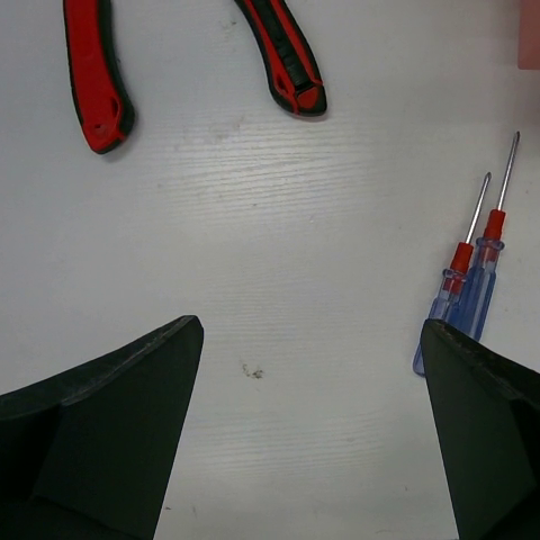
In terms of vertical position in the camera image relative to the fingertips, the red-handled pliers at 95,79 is further up.
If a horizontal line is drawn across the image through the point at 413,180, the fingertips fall below it.
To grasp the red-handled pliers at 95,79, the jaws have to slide left.
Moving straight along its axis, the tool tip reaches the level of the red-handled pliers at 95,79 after 237 millimetres.
